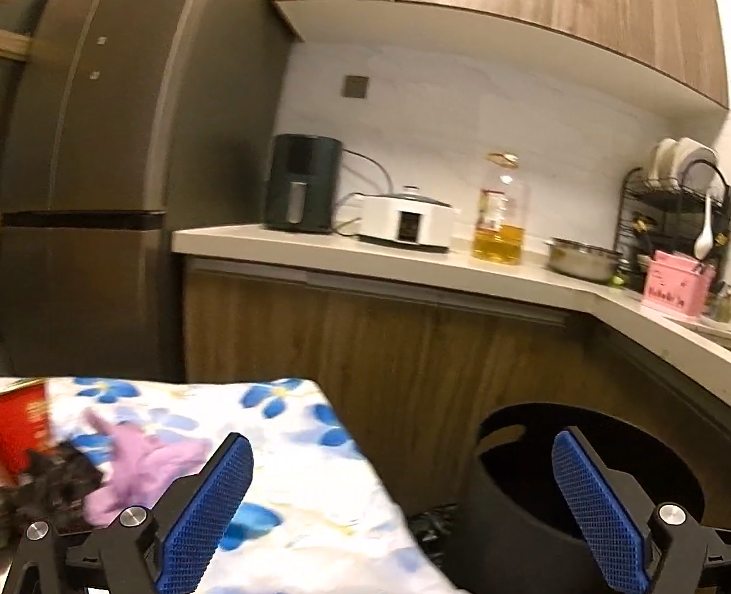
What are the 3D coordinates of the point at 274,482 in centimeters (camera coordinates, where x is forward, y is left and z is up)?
(32.5, 8.7, -16.8)

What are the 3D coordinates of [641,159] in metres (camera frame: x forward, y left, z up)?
(1.174, -1.047, 0.569)

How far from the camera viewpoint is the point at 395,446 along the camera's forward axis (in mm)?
906

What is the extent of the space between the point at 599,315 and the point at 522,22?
850mm

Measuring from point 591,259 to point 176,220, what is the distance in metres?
1.161

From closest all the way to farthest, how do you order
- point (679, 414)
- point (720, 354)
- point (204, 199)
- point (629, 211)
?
point (720, 354) → point (679, 414) → point (204, 199) → point (629, 211)

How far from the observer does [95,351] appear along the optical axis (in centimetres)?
81.2

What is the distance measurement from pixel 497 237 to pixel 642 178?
26.15 inches

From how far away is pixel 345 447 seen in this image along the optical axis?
39.0 cm

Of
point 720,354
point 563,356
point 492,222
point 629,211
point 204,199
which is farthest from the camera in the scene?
point 629,211

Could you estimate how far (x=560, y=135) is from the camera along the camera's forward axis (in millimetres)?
1214

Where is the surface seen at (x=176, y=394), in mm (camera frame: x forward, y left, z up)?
(454, 248, -120)

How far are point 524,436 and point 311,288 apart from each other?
1.921 ft

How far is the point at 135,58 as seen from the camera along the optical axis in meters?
0.657

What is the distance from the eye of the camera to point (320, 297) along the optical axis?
85.6 centimetres

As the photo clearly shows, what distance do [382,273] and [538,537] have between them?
2.173 feet

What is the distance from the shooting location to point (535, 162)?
124.7 centimetres

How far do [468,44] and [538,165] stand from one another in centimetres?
50.0

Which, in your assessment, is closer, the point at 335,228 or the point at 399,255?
the point at 399,255

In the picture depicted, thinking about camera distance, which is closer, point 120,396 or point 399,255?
point 120,396

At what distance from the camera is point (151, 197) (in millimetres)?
740

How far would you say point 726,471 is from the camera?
0.286 metres
